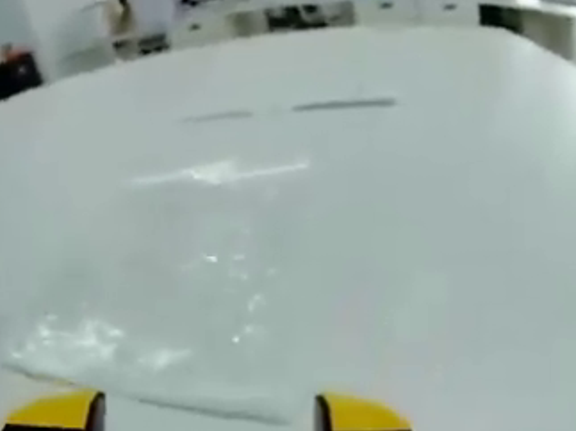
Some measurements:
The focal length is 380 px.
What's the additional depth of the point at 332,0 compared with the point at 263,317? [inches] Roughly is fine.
Roughly 69 in
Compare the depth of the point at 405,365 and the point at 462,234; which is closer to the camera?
The point at 405,365
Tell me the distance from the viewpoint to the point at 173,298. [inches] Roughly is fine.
Roughly 9 in
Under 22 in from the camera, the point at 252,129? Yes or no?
Yes
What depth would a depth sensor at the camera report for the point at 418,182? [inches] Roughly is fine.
Roughly 12 in
